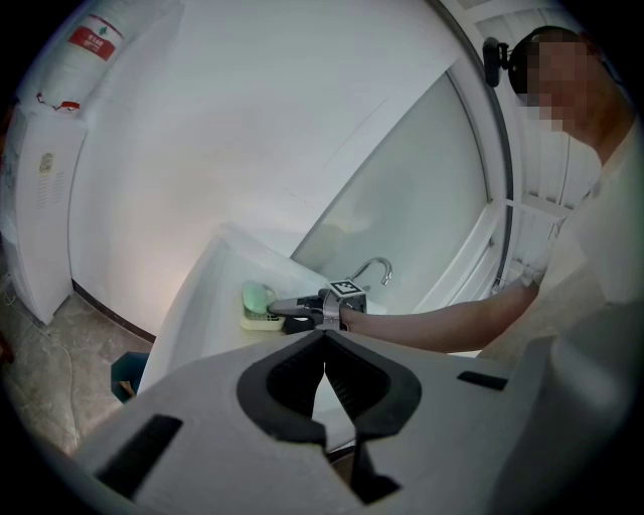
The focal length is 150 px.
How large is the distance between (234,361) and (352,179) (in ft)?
2.406

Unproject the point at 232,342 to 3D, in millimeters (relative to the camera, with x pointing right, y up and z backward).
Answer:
(-142, -137, -202)

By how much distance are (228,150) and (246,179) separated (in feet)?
0.333

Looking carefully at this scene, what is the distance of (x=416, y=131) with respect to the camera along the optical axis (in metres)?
0.622

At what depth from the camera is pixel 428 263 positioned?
1140 mm

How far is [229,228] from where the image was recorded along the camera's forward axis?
1.379 ft

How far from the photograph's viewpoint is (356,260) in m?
0.844

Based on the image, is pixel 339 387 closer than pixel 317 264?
Yes

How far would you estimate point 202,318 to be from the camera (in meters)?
0.189

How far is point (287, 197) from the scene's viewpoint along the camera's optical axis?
456 mm

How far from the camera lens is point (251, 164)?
38.0 cm

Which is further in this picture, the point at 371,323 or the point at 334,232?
the point at 334,232

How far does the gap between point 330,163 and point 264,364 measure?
53.0 cm

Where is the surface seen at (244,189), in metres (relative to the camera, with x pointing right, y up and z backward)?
(-0.235, 0.201, -0.404)

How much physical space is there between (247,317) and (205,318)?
0.074 meters

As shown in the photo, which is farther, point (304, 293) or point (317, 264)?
point (317, 264)

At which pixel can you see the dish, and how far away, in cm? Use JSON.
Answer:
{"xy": [260, 320], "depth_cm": 25.8}

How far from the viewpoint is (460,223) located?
3.641 feet
